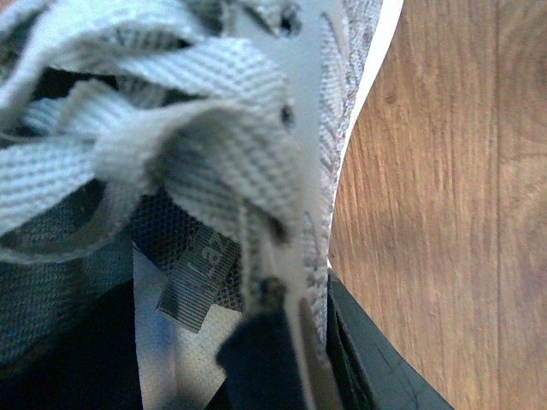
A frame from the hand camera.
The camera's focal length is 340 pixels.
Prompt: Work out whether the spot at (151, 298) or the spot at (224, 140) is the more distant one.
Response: the spot at (151, 298)

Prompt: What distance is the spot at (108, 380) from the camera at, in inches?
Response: around 2.8 in

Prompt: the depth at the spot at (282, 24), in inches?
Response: around 2.4 in

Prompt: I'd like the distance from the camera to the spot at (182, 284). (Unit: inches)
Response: around 3.6 in

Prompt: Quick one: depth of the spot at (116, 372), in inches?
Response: around 2.9 in

